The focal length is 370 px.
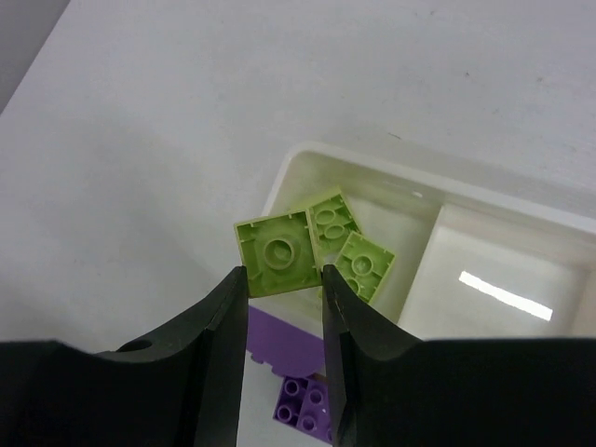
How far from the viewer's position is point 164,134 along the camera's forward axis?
325 millimetres

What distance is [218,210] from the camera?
0.293m

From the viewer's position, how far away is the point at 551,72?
24.2cm

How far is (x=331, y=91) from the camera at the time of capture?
0.286 metres

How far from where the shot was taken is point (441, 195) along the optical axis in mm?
196

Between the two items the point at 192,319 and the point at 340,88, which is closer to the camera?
the point at 192,319

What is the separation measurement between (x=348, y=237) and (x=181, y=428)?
174mm

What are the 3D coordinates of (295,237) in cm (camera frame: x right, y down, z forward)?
(-0.2, 0.5, 14.8)

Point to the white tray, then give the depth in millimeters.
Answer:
(439, 199), 203 millimeters

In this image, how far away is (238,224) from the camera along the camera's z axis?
0.149 meters

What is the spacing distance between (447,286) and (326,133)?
139mm

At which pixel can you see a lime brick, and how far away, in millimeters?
(278, 254), 147 millimeters

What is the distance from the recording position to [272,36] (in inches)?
12.33

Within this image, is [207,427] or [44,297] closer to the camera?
[207,427]

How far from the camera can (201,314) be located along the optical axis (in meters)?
0.094

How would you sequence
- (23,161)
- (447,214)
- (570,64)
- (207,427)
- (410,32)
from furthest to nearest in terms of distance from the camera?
1. (23,161)
2. (410,32)
3. (570,64)
4. (447,214)
5. (207,427)

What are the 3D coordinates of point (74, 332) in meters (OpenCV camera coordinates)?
(-0.192, 0.091, 0.310)

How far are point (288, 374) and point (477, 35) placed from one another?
266 mm

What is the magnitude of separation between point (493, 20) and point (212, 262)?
0.271 m
